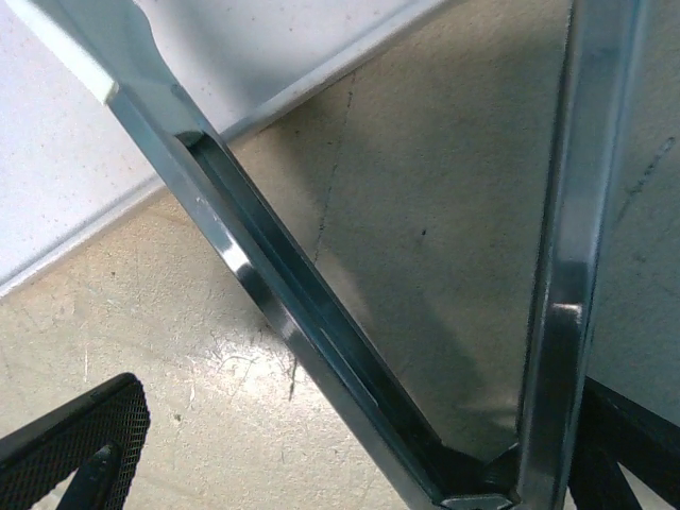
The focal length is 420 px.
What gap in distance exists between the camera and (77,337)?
0.140 m

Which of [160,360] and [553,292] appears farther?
[160,360]

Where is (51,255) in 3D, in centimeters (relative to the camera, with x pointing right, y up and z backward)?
(-9.4, -0.1, -13.5)

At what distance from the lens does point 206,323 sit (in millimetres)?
122

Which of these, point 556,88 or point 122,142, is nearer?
point 556,88

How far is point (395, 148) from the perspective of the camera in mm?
97

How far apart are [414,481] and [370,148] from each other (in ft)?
0.240

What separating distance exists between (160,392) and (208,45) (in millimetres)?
104

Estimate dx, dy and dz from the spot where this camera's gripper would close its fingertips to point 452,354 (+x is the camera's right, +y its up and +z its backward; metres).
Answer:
(0.026, 0.008, -0.006)

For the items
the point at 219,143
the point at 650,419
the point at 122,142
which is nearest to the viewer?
the point at 650,419

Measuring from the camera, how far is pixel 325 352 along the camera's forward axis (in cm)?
8.2

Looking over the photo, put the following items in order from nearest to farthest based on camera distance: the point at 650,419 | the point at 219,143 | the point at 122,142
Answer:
the point at 650,419 → the point at 219,143 → the point at 122,142

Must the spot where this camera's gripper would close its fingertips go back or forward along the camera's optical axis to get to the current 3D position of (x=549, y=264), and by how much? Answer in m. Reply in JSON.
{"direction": "back", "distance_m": 0.019}

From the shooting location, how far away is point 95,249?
0.131 meters

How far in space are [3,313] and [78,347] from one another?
1.40 inches

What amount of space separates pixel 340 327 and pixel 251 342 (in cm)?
4.0

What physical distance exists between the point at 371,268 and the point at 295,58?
0.054m

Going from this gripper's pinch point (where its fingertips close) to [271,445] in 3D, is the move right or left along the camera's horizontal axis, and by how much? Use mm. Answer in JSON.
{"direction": "left", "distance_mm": 22}

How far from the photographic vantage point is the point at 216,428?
128mm

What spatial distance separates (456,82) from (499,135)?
15 millimetres

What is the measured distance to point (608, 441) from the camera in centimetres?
7.5

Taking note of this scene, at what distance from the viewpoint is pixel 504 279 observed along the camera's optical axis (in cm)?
9.5

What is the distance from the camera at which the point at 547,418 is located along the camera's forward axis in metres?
0.080

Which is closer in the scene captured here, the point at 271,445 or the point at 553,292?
the point at 553,292

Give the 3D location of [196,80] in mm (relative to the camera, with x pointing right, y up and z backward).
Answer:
(-38, 45, -108)

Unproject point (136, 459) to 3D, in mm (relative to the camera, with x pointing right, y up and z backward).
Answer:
(-46, -46, -93)

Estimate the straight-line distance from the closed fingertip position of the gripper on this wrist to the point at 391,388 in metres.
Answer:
0.011
